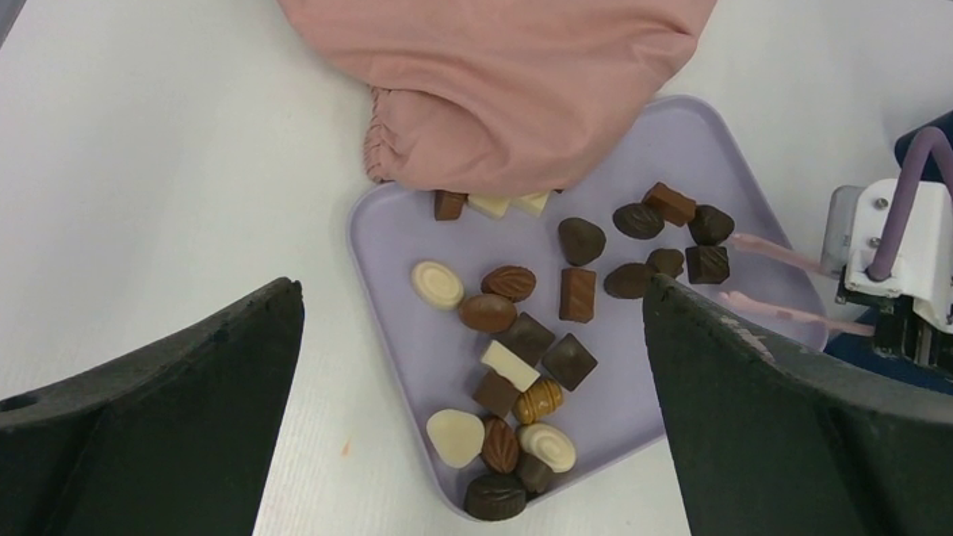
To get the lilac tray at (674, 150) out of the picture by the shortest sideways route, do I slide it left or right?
right
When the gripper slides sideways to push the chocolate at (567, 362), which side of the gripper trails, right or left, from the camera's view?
left
